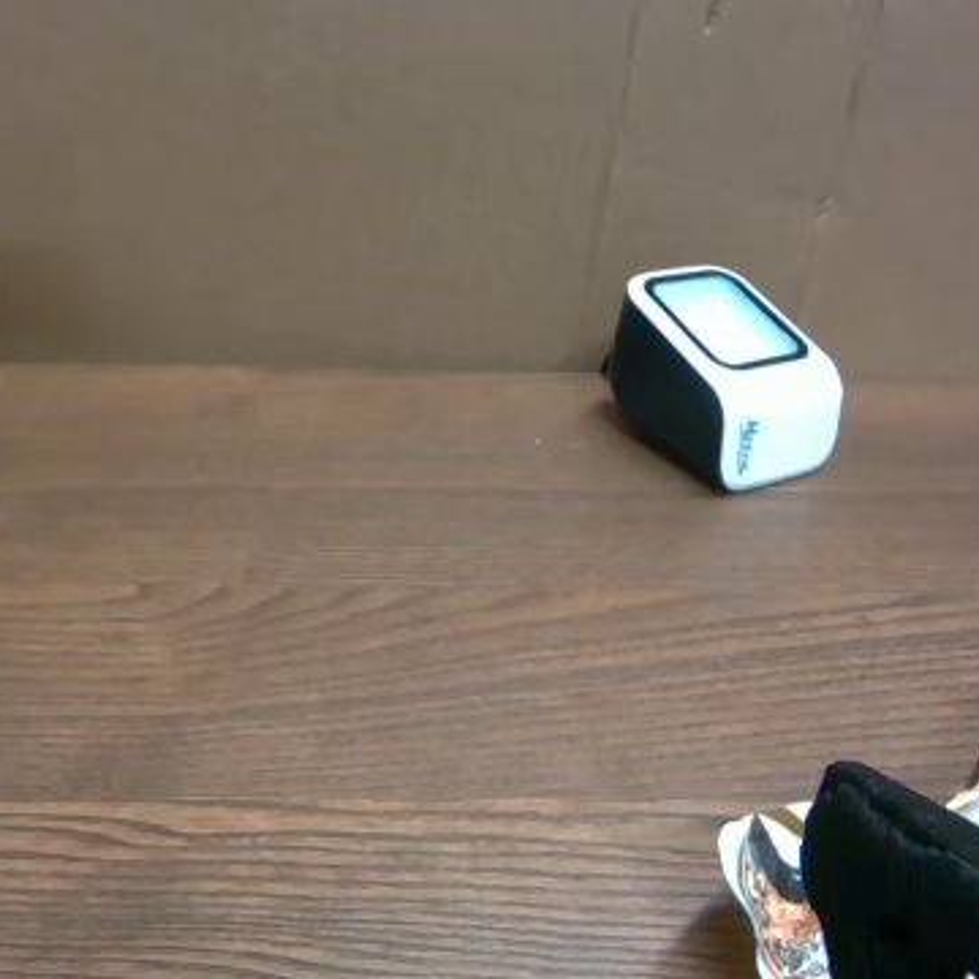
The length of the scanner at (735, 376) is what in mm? about 145 mm
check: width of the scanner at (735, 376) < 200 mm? yes
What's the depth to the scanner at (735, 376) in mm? about 464 mm
